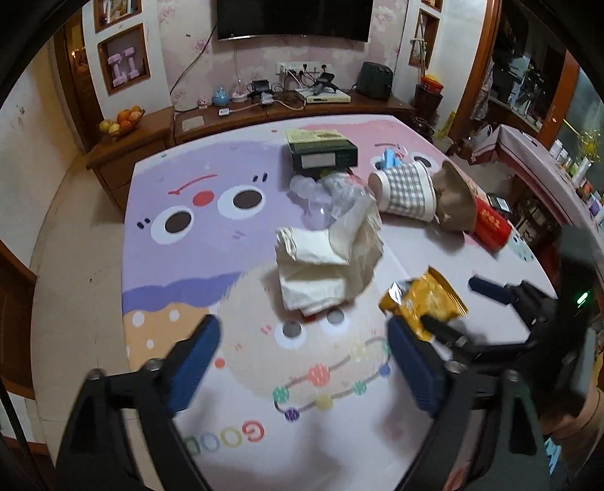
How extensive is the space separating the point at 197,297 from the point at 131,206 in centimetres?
21.5

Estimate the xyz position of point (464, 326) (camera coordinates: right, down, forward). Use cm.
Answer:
(19.4, 8.4, 21.7)

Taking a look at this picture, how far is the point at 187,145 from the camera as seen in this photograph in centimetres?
38.5

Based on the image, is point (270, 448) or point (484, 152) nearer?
point (270, 448)

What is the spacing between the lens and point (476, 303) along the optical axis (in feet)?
0.767

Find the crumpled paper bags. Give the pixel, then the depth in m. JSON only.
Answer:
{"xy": [325, 261], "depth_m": 0.205}

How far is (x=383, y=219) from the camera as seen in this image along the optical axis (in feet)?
0.980

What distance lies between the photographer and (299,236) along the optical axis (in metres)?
0.206

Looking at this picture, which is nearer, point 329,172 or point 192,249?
point 192,249

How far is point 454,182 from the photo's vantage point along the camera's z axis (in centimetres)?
24.8

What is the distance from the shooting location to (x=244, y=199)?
0.304 m

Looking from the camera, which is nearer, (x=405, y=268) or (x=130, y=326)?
(x=130, y=326)

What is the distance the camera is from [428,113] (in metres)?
1.470

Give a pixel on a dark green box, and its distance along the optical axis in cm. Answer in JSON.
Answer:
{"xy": [321, 153], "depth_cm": 28.2}

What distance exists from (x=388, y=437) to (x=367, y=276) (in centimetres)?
15.7

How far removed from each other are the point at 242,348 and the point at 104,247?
1372 millimetres

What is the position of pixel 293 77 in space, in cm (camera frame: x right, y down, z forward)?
(-5.6, -122.9, 126.1)

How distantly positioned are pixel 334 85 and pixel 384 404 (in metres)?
1.640

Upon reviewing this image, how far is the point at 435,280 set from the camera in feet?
0.728
